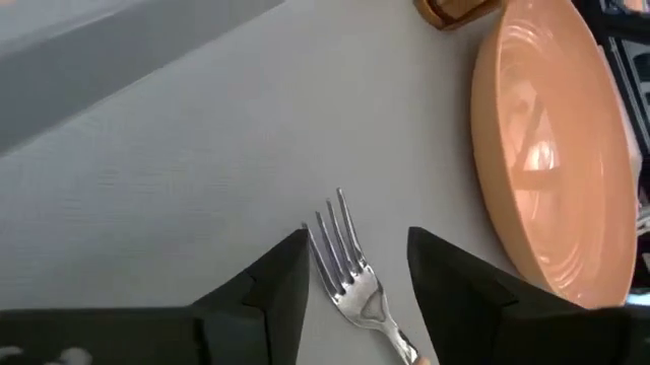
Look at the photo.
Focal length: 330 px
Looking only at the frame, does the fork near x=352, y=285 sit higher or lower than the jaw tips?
The fork near x=352, y=285 is lower in the frame.
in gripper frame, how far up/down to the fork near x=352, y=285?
Move 0.037 m down.
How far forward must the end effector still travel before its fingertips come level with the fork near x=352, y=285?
It's 0.027 m.
